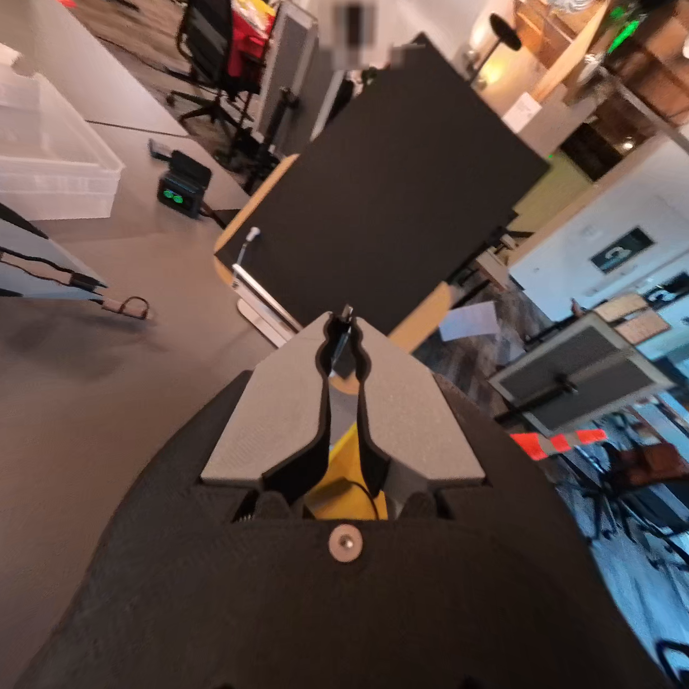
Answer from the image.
Prompt: What depth does the camera see point x=88, y=524 at?
Response: 28.0 centimeters

Prompt: Point x=434, y=506 vs point x=685, y=50, which is nearer the lens?
Response: Point x=434, y=506

Prompt: Which would the camera see as farther away: point x=584, y=411 or point x=332, y=612?
Response: Point x=584, y=411

Prompt: Is it more than 100 centimeters from the camera to point x=141, y=238? (yes/no)
Response: No

Prompt: Now find how far point x=88, y=524 is from point x=141, y=238.
Response: 44.3 centimeters

Prompt: Tell me if point x=428, y=169 is beyond 20 centimeters from the camera. (yes/no)
Response: Yes

